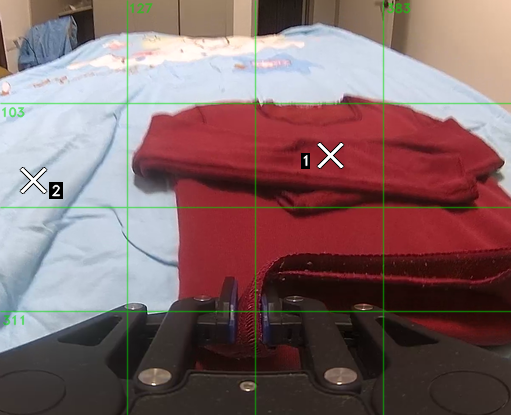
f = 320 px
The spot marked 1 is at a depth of 33.8 centimeters.
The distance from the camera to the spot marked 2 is 29.0 centimeters.
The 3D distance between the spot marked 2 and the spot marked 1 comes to 33.2 centimeters.
